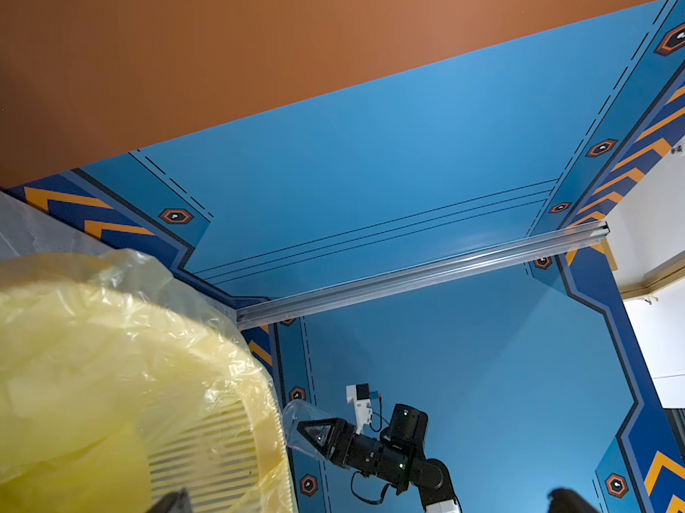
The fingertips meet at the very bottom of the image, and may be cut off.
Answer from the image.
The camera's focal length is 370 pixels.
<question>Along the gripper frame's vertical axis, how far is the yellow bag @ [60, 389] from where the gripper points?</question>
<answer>22 millimetres down</answer>
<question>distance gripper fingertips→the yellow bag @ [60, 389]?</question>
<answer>159 millimetres</answer>
